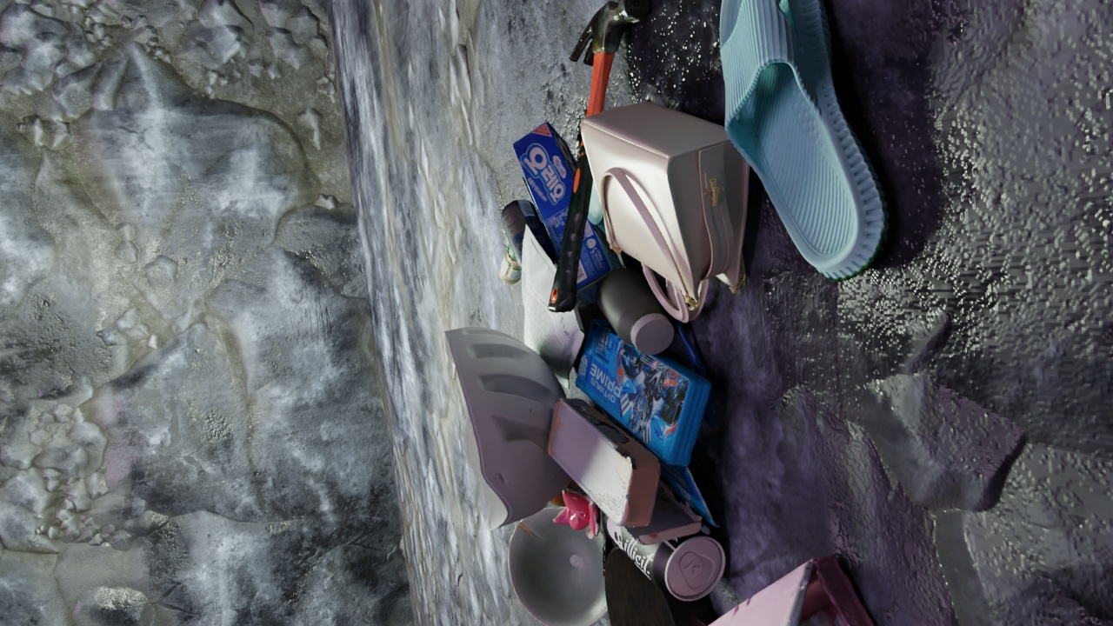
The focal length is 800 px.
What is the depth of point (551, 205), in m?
0.93
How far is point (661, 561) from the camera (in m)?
0.82
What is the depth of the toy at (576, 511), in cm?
108.4
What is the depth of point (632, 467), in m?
0.81
